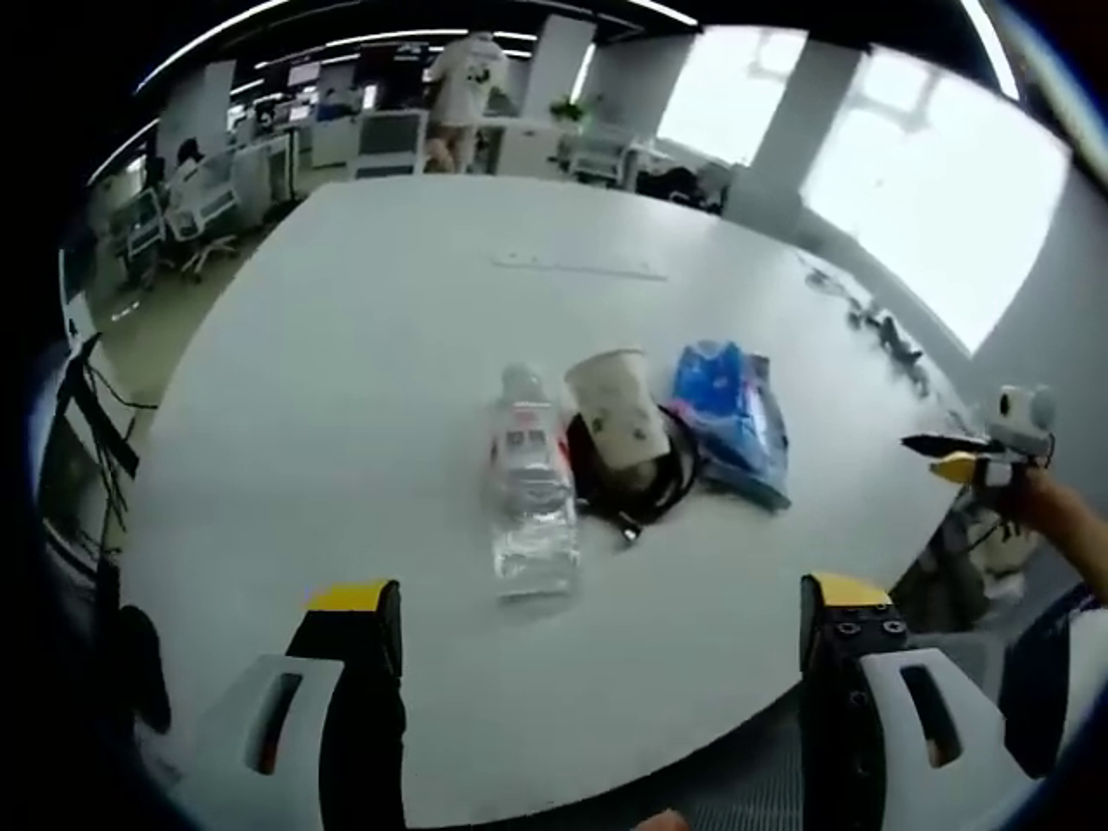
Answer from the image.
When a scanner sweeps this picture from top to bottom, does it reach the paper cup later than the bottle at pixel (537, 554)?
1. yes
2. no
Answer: 2
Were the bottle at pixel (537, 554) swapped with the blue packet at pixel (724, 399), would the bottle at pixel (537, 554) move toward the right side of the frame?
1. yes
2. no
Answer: 1
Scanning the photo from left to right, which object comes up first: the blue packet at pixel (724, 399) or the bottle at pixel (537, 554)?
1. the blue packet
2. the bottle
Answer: 2
